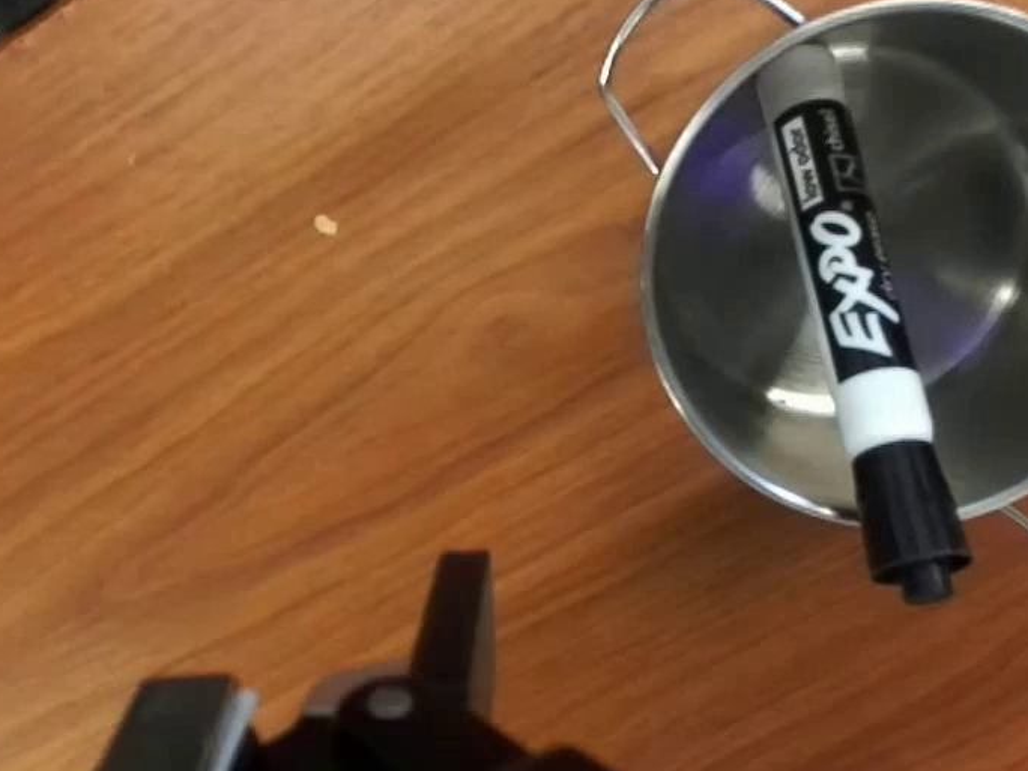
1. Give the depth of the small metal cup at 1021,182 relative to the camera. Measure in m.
0.234 m, roughly.
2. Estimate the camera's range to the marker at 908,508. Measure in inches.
It's about 7.5 in away.
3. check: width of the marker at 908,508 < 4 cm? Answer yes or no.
yes
